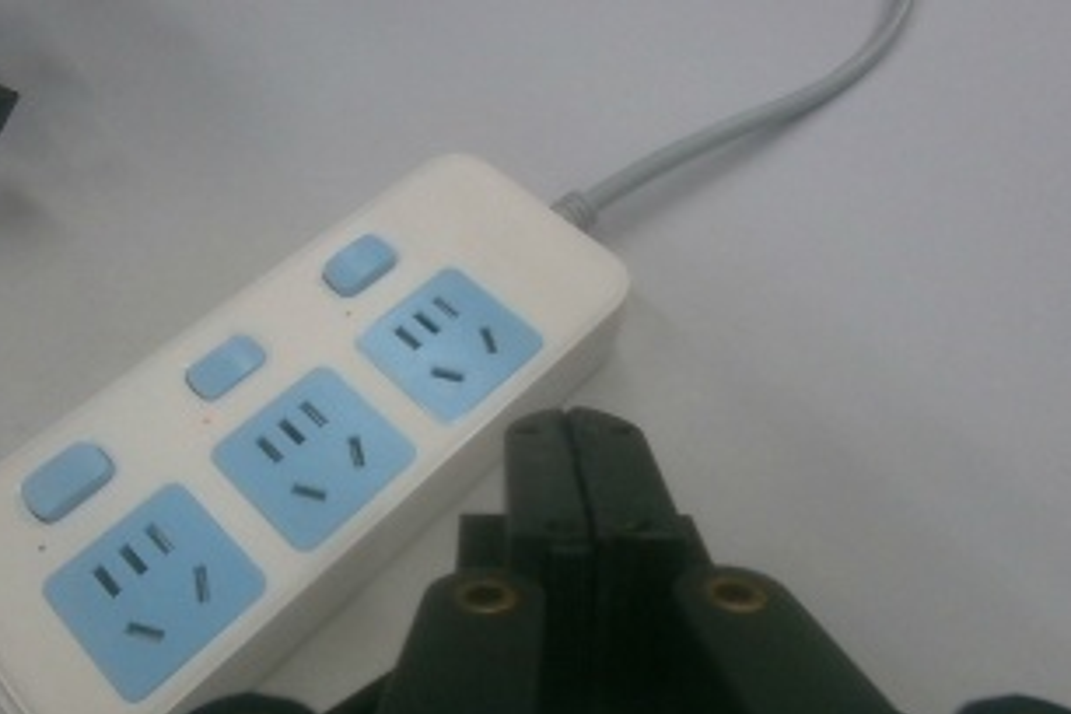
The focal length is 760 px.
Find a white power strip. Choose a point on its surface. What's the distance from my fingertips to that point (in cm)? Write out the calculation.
Where the fingertips would meet: pixel (559, 464), depth ≈ 11.2 cm
White power strip: pixel (169, 537), depth ≈ 16.0 cm
Forward = object depth - fingertip depth = 16.0 - 11.2 = 4.8 cm
Right of the fingertips ≈ -7.8 cm
Down from the fingertips ≈ 1.8 cm
Total distance = sqrt(forward^2 + right^2 + down^2) = sqrt(4.8^2 + (-7.8)^2 + 1.8^2) = 9.3 cm
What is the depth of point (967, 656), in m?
0.18
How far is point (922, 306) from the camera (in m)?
0.23
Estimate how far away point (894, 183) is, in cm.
25.4
